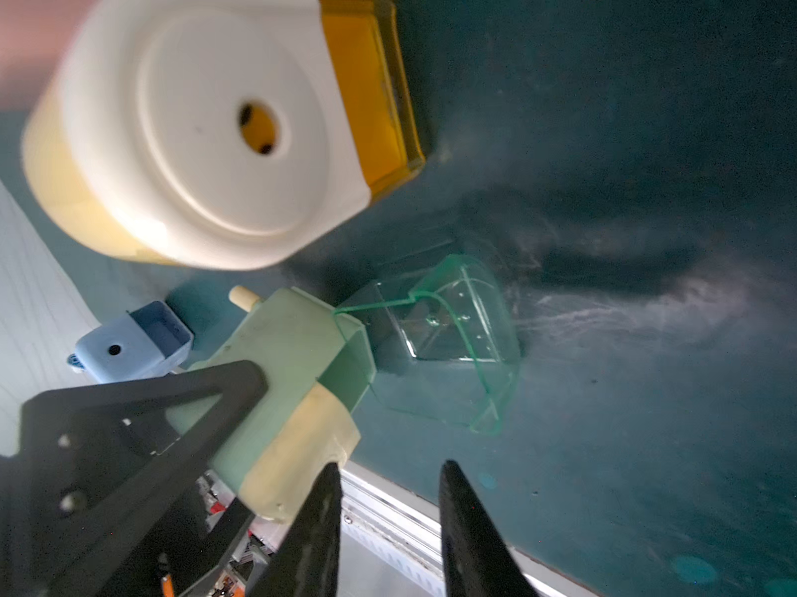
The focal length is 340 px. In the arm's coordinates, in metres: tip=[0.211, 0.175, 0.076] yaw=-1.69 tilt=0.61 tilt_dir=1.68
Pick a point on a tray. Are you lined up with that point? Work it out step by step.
Tray: at (456, 350)
Spot straight below the gripper: (475, 341)
Error right in the picture ≈ -0.008 m
Error up in the picture ≈ -0.009 m
Picture right, in the arm's axes = (cos(yaw), sin(yaw)) = (cos(-1.69), sin(-1.69)) = (-0.119, -0.993)
Picture up, in the arm's axes = (-sin(yaw), cos(yaw)) = (0.993, -0.119)
Move = error right × picture right + error up × picture up = -0.008 × (-0.119, -0.993) + (-0.009) × (0.993, -0.119) = (-0.008, 0.009) m
New position = tip + move = (0.211, 0.175) + (-0.008, 0.009) = (0.203, 0.184) m
Distance to move = √((-0.008)² + 0.009²) = 0.012 m
Lined up (within 0.02 m)? 0.012 < 0.02, so yes
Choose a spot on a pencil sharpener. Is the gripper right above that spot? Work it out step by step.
Pencil sharpener: at (289, 341)
Spot straight below the gripper: (475, 341)
Error right in the picture ≈ -0.071 m
Error up in the picture ≈ -0.005 m
Picture right, in the arm's axes = (cos(yaw), sin(yaw)) = (cos(-1.69), sin(-1.69)) = (-0.119, -0.993)
Picture up, in the arm's axes = (-sin(yaw), cos(yaw)) = (0.993, -0.119)
Move = error right × picture right + error up × picture up = -0.071 × (-0.119, -0.993) + (-0.005) × (0.993, -0.119) = (0.003, 0.071) m
New position = tip + move = (0.211, 0.175) + (0.003, 0.071) = (0.214, 0.246) m
Distance to move = √(0.003² + 0.071²) = 0.071 m
Lined up (within 0.02 m)? 0.071 ≥ 0.02, so no
